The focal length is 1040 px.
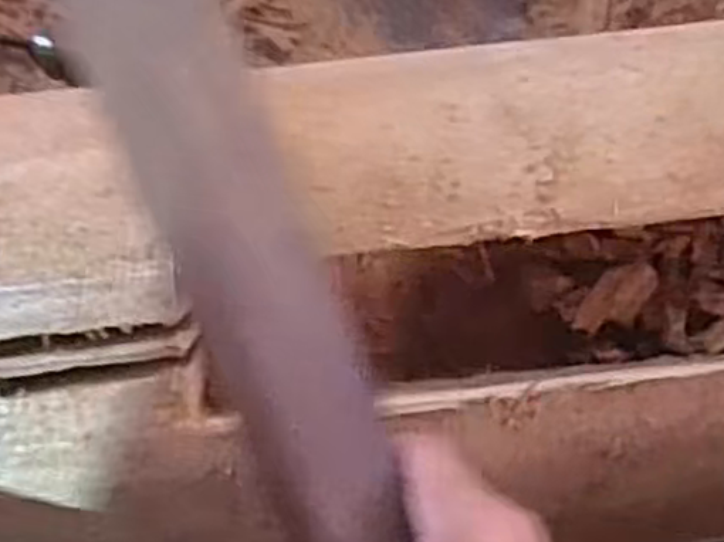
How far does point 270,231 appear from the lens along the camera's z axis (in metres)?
0.373

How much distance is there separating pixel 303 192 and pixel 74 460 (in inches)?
5.77

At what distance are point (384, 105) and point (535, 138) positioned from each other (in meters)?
0.069

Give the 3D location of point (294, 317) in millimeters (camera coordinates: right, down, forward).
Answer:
(-24, 16, 374)

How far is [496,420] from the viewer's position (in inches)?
17.39

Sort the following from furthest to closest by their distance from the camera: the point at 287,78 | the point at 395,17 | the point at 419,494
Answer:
the point at 395,17 → the point at 287,78 → the point at 419,494

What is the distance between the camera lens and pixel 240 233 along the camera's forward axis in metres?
0.370

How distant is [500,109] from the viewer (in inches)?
18.04

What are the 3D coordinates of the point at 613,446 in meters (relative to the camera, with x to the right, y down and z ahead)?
(0.106, 0.074, 0.454)

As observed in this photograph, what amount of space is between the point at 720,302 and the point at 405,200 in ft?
0.535

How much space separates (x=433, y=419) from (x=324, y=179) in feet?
0.361

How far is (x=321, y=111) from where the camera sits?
0.459 m

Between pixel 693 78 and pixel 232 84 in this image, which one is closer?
pixel 232 84

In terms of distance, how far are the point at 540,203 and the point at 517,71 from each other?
7.6cm

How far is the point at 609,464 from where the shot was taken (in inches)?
18.03

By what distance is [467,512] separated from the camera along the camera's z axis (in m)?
0.356

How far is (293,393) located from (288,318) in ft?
0.088

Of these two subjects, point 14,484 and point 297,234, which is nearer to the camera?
point 297,234

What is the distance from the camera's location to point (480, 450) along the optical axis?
1.454 feet

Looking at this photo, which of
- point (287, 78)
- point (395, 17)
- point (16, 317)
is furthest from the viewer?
point (395, 17)

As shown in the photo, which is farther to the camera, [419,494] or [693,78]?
[693,78]

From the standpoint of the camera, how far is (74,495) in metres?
0.440

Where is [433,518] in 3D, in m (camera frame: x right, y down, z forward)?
(0.024, 0.082, 0.356)
